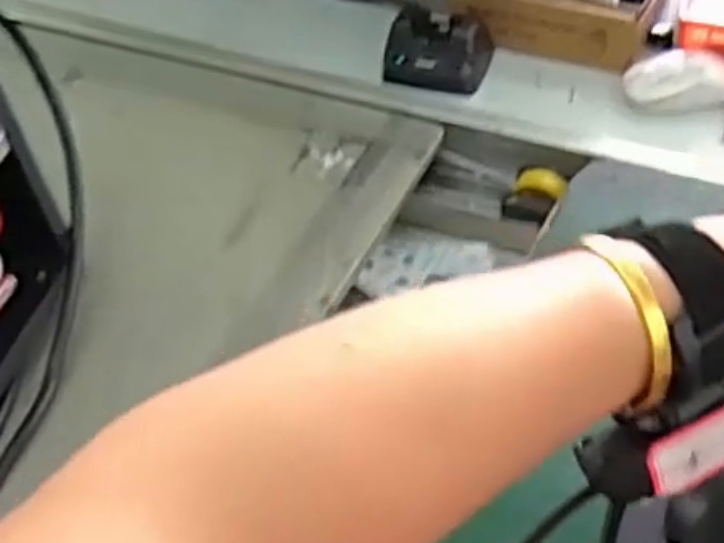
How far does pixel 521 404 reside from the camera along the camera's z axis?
9.93 inches

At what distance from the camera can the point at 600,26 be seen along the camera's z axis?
2.568 feet

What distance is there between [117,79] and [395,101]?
238 millimetres

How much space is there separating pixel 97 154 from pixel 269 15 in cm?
26.2

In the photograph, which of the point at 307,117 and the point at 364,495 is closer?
the point at 364,495

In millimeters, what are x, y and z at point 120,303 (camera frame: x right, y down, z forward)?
(-154, 21, 645)

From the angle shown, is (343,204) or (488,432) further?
(343,204)

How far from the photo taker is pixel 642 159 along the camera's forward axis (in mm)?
727

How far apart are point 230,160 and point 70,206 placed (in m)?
0.136

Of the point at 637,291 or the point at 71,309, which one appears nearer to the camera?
the point at 637,291

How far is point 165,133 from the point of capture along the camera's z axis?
30.65 inches

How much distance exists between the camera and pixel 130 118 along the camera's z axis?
79.2 centimetres

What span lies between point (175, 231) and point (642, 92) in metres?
0.389

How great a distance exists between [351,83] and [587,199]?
249 millimetres

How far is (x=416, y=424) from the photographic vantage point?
234 millimetres

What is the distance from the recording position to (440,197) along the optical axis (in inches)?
30.10

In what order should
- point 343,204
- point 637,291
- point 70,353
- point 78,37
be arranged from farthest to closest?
point 78,37 → point 343,204 → point 70,353 → point 637,291

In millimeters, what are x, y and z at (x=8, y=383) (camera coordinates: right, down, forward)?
(-207, 67, 602)

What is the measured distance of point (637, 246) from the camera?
0.904ft

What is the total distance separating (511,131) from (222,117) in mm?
243

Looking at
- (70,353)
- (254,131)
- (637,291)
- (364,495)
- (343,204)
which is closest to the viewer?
(364,495)

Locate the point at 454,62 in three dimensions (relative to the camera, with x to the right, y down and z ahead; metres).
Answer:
(0.079, -0.176, 0.785)

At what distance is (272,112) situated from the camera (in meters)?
0.827
